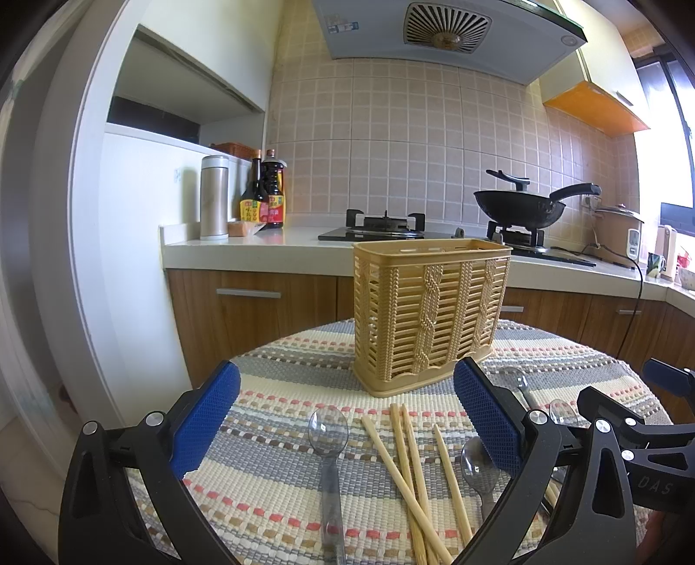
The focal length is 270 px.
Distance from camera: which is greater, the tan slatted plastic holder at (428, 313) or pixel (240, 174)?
pixel (240, 174)
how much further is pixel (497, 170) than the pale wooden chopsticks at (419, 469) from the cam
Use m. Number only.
0.720
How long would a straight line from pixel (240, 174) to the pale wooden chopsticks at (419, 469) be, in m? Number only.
0.915
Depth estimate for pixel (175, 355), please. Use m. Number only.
0.533
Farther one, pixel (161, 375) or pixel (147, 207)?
pixel (161, 375)
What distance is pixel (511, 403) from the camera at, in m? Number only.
0.069
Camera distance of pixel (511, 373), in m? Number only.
0.268
